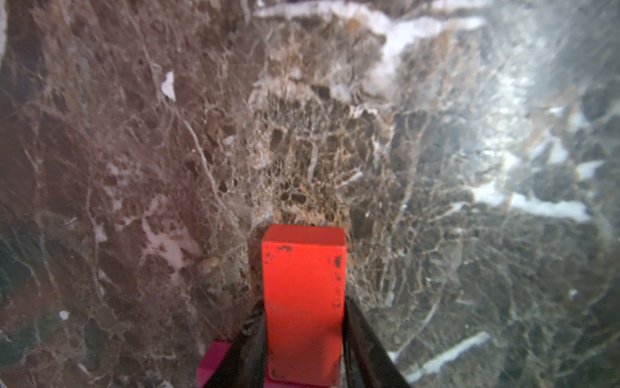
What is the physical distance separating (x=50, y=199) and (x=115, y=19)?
0.08m

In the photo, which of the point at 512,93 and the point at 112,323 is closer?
the point at 512,93

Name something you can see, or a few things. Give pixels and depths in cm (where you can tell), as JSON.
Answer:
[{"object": "red building block", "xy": [304, 285], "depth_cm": 7.8}, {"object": "magenta block", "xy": [215, 362]}]

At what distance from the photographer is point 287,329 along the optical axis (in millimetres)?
83

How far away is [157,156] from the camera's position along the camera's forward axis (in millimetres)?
89

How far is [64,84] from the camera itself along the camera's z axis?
0.282 ft

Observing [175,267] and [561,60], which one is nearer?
[561,60]

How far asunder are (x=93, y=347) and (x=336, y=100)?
181 mm

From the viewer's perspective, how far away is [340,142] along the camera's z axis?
0.08 m

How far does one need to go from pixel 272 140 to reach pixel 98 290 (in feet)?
0.39

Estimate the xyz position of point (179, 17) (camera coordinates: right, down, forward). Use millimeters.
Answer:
(-43, -55, 75)

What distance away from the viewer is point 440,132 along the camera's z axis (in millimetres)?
73

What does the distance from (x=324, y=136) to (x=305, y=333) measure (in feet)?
0.23

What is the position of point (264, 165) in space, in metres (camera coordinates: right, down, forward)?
(-0.016, -0.008, 0.084)

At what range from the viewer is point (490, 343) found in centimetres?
9.1

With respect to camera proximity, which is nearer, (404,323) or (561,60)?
(561,60)

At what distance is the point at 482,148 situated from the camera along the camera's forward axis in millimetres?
73

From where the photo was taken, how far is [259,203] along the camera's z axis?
88mm
